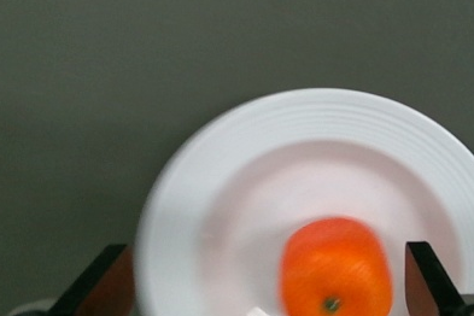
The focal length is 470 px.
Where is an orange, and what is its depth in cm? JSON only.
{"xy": [334, 280], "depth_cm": 25.3}
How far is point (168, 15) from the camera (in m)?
0.301
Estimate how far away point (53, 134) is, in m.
0.314
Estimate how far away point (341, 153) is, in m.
0.285
